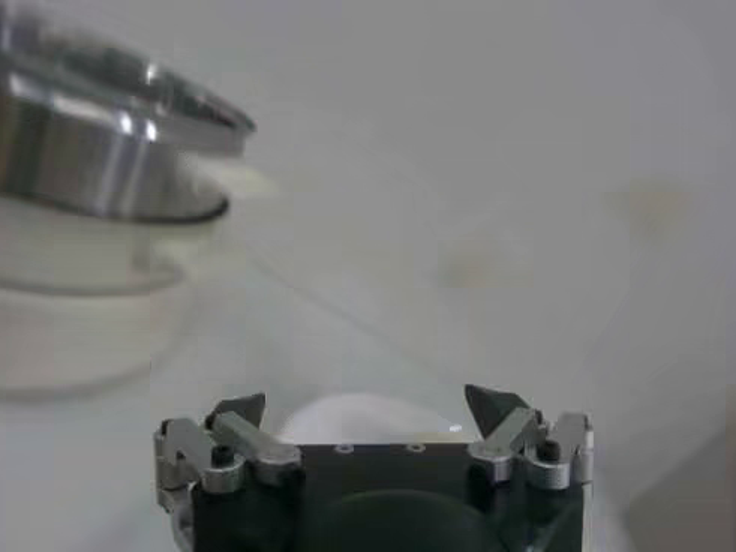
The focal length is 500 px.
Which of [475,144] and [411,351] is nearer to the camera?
[475,144]

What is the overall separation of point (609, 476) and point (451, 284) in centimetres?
31.4

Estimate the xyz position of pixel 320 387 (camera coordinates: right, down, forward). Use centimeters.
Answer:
(-5.2, 12.1, 53.0)

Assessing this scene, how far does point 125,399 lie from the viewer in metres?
0.35

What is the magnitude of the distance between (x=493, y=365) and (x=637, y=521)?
26.7 cm

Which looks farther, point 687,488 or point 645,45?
point 687,488

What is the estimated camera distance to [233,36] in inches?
25.48

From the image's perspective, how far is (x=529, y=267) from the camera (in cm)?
61.2

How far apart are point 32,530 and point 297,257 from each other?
0.47 m

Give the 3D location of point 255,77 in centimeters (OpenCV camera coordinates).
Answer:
(-15.3, -26.9, 66.6)

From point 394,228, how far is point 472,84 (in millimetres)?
196

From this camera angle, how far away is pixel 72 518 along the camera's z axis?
27.3cm

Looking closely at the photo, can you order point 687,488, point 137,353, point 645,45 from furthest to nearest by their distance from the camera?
point 687,488, point 645,45, point 137,353

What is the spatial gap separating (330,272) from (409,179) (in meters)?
0.17

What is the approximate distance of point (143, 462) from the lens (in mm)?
329

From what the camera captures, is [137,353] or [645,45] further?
[645,45]

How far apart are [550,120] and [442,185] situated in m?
0.14

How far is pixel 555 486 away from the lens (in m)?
0.15

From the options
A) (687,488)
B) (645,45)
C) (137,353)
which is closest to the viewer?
(137,353)

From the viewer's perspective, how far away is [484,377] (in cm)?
65.0

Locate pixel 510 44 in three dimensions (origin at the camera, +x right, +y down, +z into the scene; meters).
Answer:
(0.163, -0.265, 0.576)

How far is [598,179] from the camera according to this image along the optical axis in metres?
0.57

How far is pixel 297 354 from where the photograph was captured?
54.7 cm
